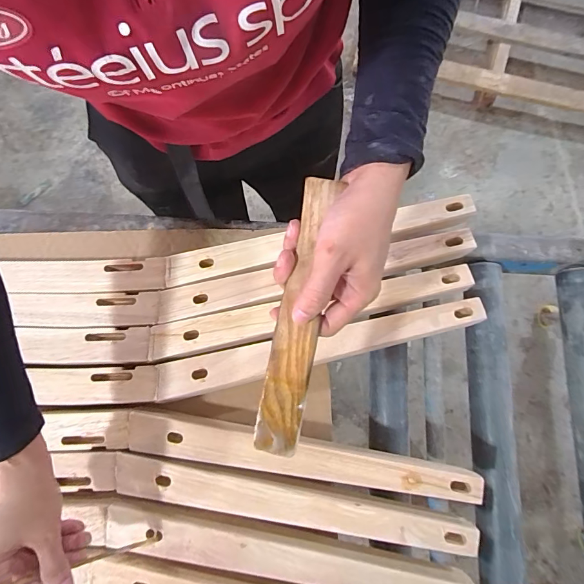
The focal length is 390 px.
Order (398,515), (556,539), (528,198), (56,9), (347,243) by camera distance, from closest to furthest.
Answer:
1. (56,9)
2. (347,243)
3. (398,515)
4. (556,539)
5. (528,198)

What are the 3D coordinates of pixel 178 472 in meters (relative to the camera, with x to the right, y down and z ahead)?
(-0.134, 0.213, 0.454)

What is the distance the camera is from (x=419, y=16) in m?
0.28

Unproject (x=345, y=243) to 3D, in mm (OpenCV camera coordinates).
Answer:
(36, -33, 262)

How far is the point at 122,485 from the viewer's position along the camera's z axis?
0.45 m

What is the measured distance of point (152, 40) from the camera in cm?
19.8

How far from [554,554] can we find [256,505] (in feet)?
3.56

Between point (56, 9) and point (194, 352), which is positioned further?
point (194, 352)

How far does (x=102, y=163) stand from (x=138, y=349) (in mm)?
1197

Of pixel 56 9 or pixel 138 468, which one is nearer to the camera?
pixel 56 9

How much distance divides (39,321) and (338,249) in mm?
428

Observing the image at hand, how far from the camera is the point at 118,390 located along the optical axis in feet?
1.57

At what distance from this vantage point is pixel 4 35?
0.18m

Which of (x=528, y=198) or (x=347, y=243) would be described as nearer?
(x=347, y=243)

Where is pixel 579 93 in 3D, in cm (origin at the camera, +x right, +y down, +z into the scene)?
(101.5, -70.3, 136.4)

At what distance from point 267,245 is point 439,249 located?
0.23 m

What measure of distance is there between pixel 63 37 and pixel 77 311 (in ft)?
1.28

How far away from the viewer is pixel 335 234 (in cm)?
26.5

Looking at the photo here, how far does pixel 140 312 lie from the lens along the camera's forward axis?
0.50m

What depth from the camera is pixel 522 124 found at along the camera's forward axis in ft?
4.69

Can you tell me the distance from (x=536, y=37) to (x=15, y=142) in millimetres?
1889

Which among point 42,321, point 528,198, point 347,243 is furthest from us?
point 528,198

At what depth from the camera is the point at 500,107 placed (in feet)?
4.74
